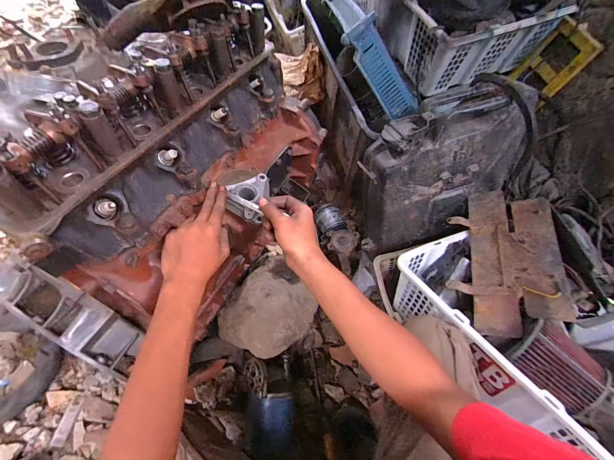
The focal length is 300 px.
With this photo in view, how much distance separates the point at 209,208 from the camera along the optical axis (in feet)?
1.492

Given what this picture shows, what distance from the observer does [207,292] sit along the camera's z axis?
626 mm

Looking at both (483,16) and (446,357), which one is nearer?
(446,357)

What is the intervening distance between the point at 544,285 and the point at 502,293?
0.067 metres

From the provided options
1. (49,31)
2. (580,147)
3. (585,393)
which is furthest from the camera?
(49,31)

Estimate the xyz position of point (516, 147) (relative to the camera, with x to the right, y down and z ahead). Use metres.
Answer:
(0.461, -0.182, 0.652)

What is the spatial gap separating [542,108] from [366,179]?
1.802 ft

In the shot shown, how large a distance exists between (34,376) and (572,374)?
1.160 meters

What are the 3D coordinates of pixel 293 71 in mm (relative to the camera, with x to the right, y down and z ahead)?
(-44, -532, 991)

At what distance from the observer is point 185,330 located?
0.374 metres

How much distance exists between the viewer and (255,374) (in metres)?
0.655

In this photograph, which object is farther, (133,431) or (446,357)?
(446,357)

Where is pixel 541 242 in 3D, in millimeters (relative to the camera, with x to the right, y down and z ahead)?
(444, 24, 561)

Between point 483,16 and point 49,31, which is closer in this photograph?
point 483,16

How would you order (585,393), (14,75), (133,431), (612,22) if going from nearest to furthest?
1. (133,431)
2. (14,75)
3. (585,393)
4. (612,22)

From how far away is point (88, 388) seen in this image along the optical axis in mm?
761

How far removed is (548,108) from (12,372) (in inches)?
61.14

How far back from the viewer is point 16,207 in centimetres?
29.9

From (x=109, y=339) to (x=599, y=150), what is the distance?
109.3 cm

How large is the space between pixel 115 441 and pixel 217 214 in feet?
0.931

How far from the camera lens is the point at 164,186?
1.390ft

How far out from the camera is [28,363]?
76.4cm

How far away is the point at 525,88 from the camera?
1.787 ft
